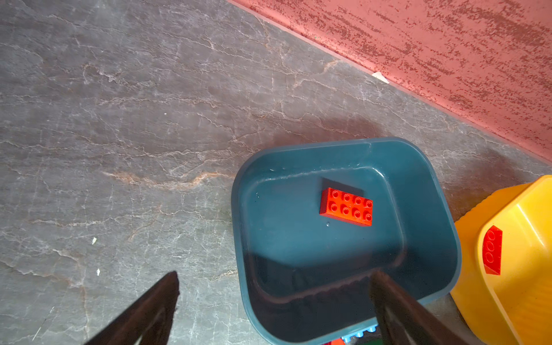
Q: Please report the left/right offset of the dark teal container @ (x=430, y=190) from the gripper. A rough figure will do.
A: Right: 8 inches.
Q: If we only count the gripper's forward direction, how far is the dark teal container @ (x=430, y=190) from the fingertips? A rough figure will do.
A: 5 inches.
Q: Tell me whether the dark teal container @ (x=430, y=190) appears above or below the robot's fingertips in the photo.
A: Above.
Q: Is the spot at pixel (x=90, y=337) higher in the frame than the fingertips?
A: No.
